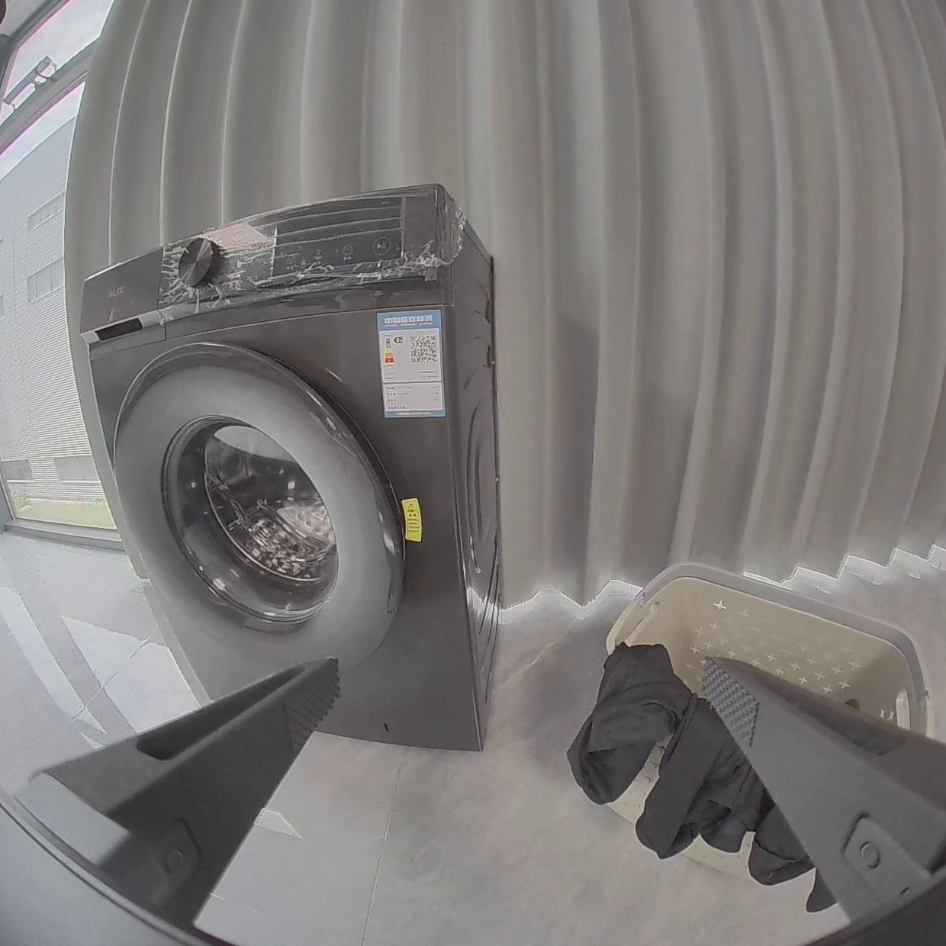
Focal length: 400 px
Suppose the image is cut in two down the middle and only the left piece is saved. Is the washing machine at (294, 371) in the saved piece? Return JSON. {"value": "yes"}
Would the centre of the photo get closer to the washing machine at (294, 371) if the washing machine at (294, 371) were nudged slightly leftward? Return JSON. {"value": "no"}
